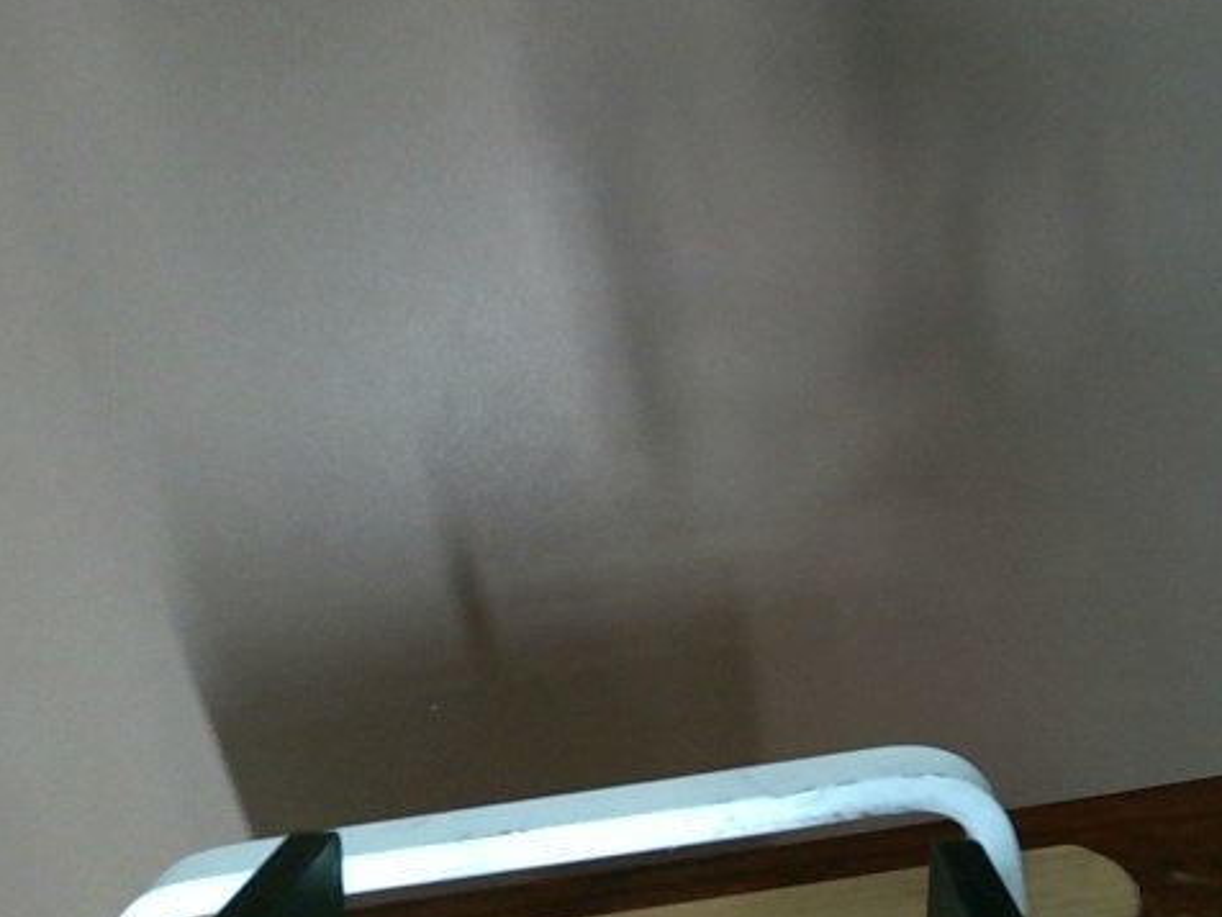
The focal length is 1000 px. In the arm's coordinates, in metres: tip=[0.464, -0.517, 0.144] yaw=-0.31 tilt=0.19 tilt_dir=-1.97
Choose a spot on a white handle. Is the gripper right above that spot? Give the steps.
White handle: at (689, 810)
Spot straight below the gripper: (643, 822)
Gap right in the image ≈ 0.008 m
Gap up in the image ≈ 0.001 m
Image right, in the arm's axes = (cos(yaw), sin(yaw)) = (cos(-0.31), sin(-0.31)) = (0.952, -0.305)
Image up, in the arm's axes = (-sin(yaw), cos(yaw)) = (0.305, 0.952)
Move = gap right * image right + gap up * image up = 0.008 * (0.952, -0.305) + 0.001 * (0.305, 0.952) = (0.008, -0.001) m
Target = tip + move = (0.464, -0.517) + (0.008, -0.001) = (0.472, -0.518) m
Distance to move = sqrt(0.008^2 + (-0.001)^2) = 0.008 m
Lined up (within 0.02 m)? 0.008 < 0.02, so yes
